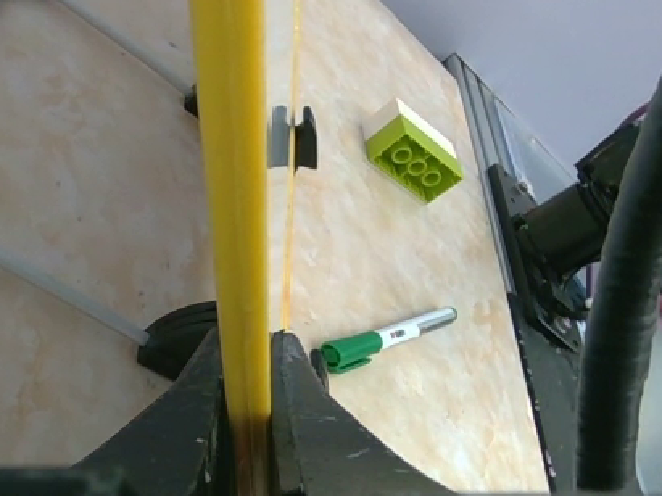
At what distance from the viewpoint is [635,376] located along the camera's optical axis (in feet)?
0.32

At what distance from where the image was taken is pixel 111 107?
289mm

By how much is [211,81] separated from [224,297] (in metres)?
0.03

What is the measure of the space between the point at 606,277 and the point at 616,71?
84.2 cm

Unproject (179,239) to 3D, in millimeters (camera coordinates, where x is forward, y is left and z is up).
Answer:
(277, 62, 4)

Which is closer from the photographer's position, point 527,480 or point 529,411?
point 527,480

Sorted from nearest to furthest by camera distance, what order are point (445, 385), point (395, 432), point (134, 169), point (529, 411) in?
point (134, 169) < point (395, 432) < point (445, 385) < point (529, 411)

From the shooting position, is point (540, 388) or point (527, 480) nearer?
point (527, 480)

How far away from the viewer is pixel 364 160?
46.8 centimetres

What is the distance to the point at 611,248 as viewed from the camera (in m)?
0.09

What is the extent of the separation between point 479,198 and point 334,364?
1.117 feet

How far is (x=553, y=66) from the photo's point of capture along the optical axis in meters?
0.85

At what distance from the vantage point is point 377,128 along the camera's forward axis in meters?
0.48

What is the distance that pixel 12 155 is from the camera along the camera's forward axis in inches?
9.11

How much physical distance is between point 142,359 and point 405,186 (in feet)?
0.98

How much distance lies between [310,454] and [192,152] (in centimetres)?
25.2

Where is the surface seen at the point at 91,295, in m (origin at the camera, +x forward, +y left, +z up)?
(0.226, 0.081, -0.016)

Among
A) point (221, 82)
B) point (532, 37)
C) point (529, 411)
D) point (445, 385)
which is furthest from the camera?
point (532, 37)

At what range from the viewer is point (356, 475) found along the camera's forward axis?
3.10 inches

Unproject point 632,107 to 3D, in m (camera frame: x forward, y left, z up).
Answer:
(0.887, -0.359, 0.170)

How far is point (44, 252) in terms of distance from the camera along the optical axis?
22.0cm

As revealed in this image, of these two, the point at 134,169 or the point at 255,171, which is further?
the point at 134,169

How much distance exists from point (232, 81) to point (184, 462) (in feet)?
0.15
